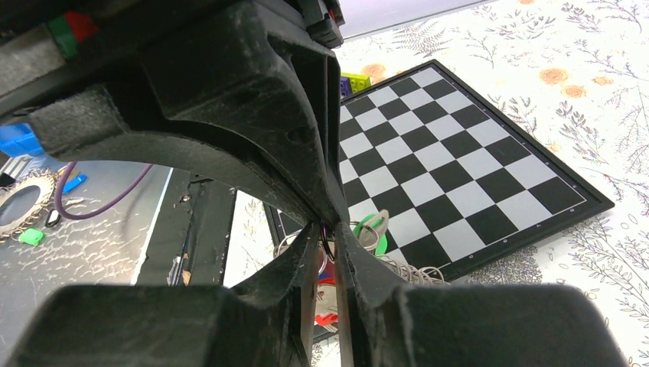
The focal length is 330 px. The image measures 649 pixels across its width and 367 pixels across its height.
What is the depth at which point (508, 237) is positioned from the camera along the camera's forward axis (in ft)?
1.018

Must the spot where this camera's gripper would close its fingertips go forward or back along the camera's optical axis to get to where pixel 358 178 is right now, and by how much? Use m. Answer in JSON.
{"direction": "forward", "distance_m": 0.252}

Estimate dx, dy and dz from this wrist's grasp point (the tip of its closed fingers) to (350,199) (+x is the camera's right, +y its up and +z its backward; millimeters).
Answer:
(28, 4, -236)

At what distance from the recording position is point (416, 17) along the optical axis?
64.2 centimetres

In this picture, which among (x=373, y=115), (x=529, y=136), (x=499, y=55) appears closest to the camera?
(x=529, y=136)

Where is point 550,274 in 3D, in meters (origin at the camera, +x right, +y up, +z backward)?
(0.204, -0.080, -0.300)

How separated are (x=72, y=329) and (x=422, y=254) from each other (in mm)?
318

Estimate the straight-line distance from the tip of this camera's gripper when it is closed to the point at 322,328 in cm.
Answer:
19.0

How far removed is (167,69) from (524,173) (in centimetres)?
37.2

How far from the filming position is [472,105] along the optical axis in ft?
1.401

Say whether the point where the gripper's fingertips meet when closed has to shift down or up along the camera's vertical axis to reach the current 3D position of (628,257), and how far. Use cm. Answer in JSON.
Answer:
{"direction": "down", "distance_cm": 4.4}

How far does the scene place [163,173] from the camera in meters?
0.541

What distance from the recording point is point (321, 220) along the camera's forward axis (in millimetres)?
147

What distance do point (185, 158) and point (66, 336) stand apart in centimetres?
6.7

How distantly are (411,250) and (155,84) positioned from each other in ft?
0.988

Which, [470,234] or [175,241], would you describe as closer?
[470,234]

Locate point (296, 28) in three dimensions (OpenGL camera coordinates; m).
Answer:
(-0.008, 0.043, -0.089)

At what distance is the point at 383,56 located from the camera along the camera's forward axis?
0.587 m

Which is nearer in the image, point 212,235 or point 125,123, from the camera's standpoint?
point 125,123

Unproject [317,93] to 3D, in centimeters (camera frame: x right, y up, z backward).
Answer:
(-0.4, 3.5, -12.5)

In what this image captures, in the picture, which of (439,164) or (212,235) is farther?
(212,235)

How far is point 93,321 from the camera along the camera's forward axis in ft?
0.103

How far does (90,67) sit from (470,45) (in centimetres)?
59.6

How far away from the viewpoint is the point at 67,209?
0.552 metres

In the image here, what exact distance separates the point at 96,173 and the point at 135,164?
0.291ft

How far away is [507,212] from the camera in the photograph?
0.326 m

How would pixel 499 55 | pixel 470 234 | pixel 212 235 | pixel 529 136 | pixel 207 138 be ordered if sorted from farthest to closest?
pixel 499 55 → pixel 212 235 → pixel 529 136 → pixel 470 234 → pixel 207 138
